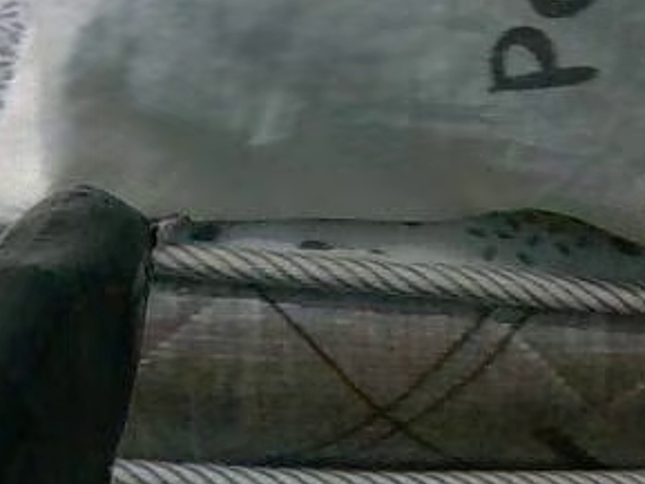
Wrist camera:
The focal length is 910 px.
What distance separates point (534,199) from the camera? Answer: 23.0 cm
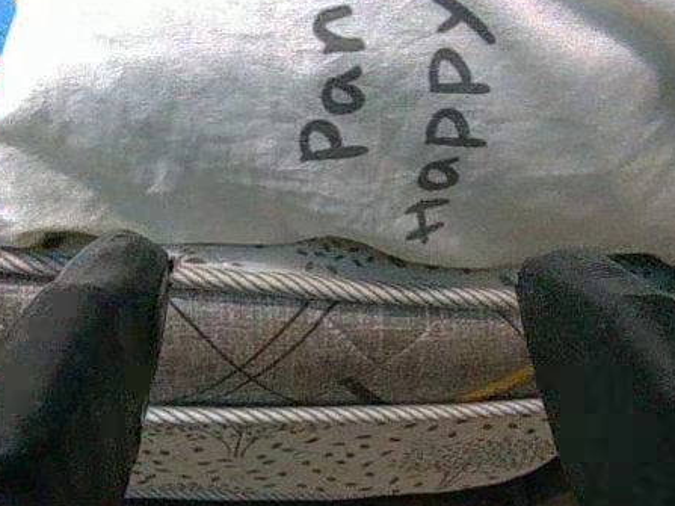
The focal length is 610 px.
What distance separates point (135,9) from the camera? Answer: 18.9 cm
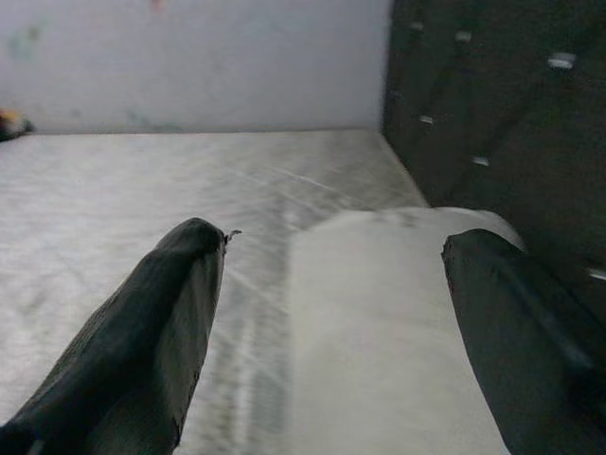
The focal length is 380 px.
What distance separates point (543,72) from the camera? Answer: 48.1 cm
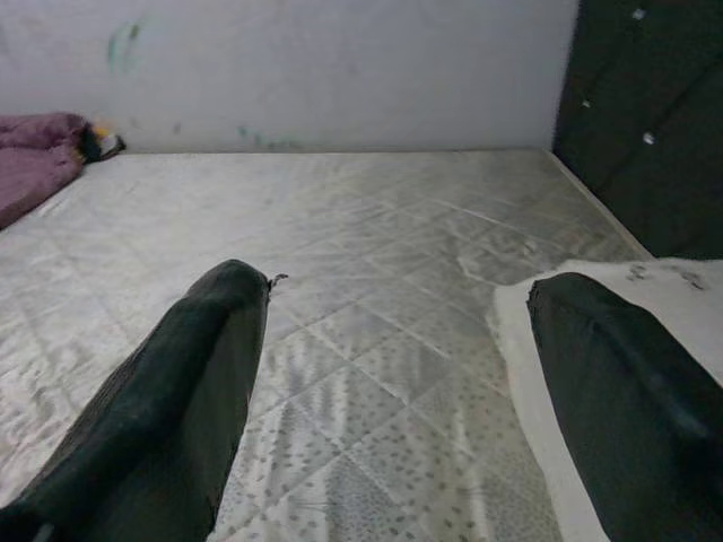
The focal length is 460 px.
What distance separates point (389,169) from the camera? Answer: 115.0 cm
